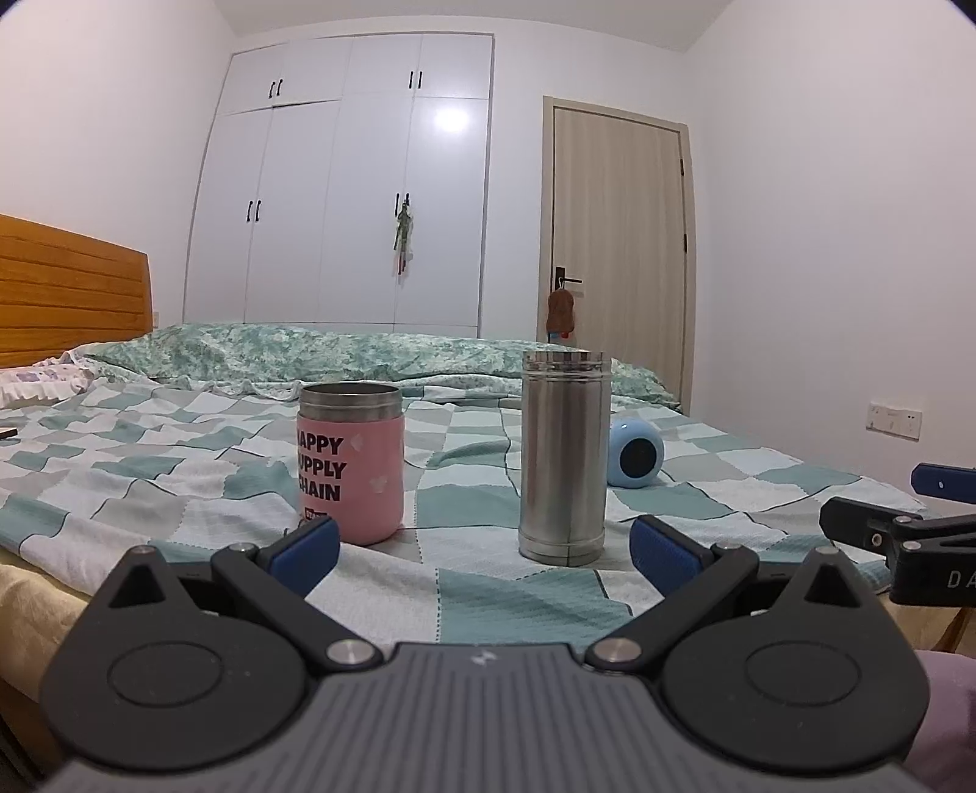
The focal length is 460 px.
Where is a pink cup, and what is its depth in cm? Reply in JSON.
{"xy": [351, 464], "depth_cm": 30.1}
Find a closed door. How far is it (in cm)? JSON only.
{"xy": [617, 244], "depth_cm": 234.5}
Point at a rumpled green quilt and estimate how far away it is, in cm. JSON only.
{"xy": [366, 354], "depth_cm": 118.9}
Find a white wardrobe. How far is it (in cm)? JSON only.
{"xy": [342, 183], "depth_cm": 219.0}
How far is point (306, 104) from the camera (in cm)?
210.0
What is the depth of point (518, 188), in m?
2.27
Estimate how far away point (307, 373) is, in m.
1.15
